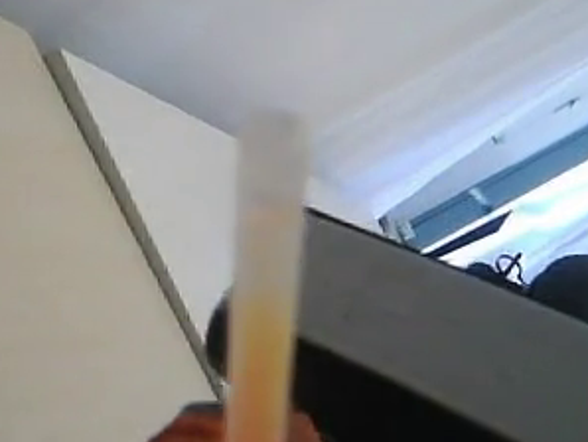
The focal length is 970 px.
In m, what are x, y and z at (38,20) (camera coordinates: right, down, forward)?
(-0.285, -0.224, 1.069)

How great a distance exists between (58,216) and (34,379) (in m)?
0.210

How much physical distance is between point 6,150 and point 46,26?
1.074 feet

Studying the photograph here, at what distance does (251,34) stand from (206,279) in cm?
41.2

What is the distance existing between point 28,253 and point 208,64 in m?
0.632

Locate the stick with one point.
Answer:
(261, 377)

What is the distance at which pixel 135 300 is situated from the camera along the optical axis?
2.856 ft

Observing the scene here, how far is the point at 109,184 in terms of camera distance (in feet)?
3.209

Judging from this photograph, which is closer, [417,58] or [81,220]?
[81,220]

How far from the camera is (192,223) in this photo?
1105 mm

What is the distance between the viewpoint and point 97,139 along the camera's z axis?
3.271ft

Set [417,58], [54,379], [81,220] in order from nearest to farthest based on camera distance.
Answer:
[54,379], [81,220], [417,58]

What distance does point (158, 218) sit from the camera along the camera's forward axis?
1.014 m

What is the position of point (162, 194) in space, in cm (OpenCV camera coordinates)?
(-14.6, -3.0, 107.4)

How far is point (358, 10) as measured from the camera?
1394 mm

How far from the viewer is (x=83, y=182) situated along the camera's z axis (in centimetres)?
91.7

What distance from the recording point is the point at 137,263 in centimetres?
92.7
